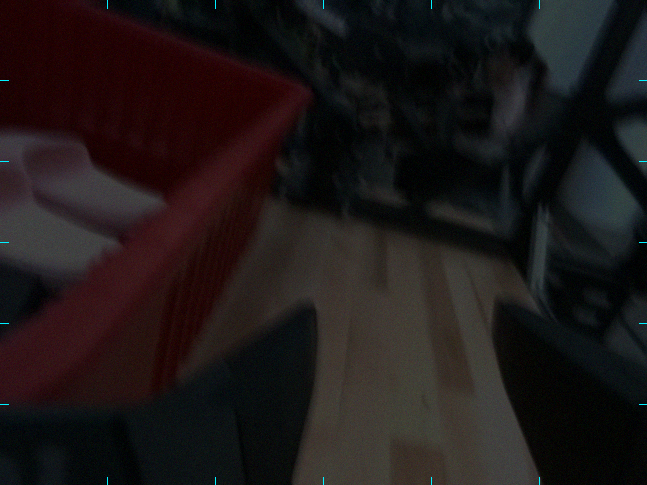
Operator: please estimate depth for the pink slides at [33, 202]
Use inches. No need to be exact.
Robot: 16 inches
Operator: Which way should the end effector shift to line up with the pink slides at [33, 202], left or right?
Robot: Left
